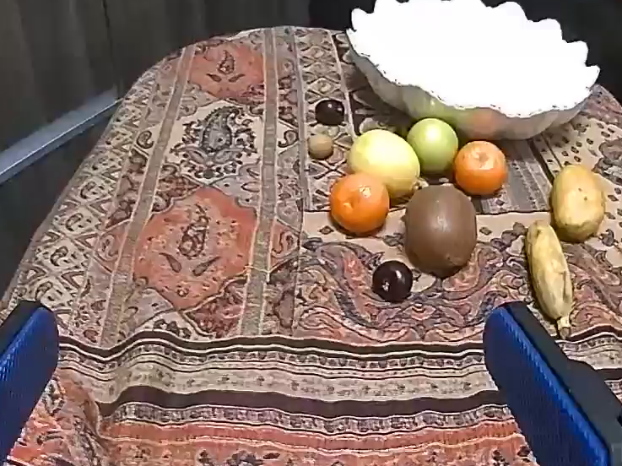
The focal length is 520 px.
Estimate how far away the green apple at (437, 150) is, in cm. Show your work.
True size ≈ 5.5 cm
Edges: (422, 118), (449, 174)
Size in the image = √((449 − 422)² + (174 − 118)²) = 62 px
Distance = focal length × true size / size in the image = 520 × 5.5 / 62 = 46.1 cm
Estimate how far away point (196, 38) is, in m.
0.788
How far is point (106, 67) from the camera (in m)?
0.668
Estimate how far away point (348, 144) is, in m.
0.498
